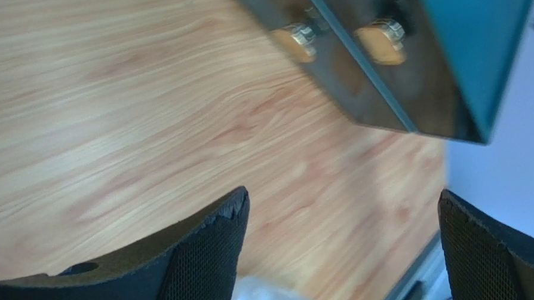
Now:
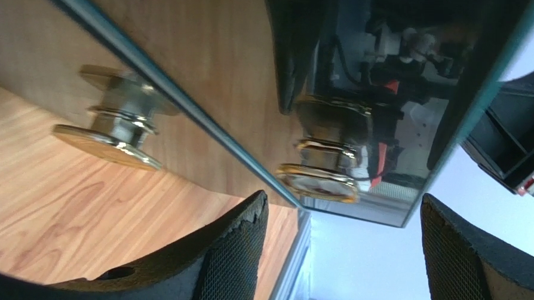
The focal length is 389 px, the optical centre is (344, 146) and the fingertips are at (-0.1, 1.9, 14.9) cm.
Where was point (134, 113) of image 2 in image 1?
[306, 27]
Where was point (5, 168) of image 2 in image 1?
[241, 64]
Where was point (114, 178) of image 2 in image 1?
[299, 89]
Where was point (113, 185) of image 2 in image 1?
[298, 93]
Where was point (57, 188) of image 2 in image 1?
[266, 82]
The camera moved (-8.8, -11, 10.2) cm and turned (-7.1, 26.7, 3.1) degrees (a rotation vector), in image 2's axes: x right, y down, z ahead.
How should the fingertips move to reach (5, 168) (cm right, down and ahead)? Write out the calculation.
Same point in image 1: (241, 64)
Lens distortion: small
Corrected for the turn = (241, 64) rotated by (7.1, -26.7, -3.1) degrees = (-20, -9)
Parallax in y = -9 - 168 = -177 px
Pixels from centre = -9 - 146 = -155 px
Depth = (focal length × move down - pixels from centre × move ahead) / parallax = (389 × (-11) - (-155) × 10.2) / (-177) = (-4279 - (-1581)) / (-177) = -2698 / (-177) = 15.2 cm
Right of the camera ≈ -13.4 cm
Down from the camera ≈ 0.9 cm
Offset = (right, down, depth) - fingertips = (-13.4, 0.9, 15.2) - (-0.1, 1.9, 14.9) = (-13.3, -1.0, 0.3) cm
Between the fingers? no
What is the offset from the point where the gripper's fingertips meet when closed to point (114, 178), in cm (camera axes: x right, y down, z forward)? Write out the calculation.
Same point in image 1: (299, 89)
Lens distortion: small
Corrected for the turn = (299, 89) rotated by (7.1, -26.7, -3.1) degrees = (78, 30)
Parallax in y = 30 - 178 = -148 px
Pixels from centre = 30 - 146 = -116 px
Depth = (focal length × move down - pixels from centre × move ahead) / parallax = (389 × (-11) - (-116) × 10.2) / (-148) = (-4279 - (-1183.2)) / (-148) = -3095.8 / (-148) = 20.9 cm
Right of the camera = (x - centre x) × depth / focal length = (114 - 344) × 20.9 / 389 = -12.4 cm
Down from the camera = (y - centre y) × depth / focal length = (178 - 146) × 20.9 / 389 = 1.7 cm
Offset = (right, down, depth) - fingertips = (-12.4, 1.7, 20.9) - (-0.1, 1.9, 14.9) = (-12.3, -0.2, 6.0) cm
Between the fingers? no
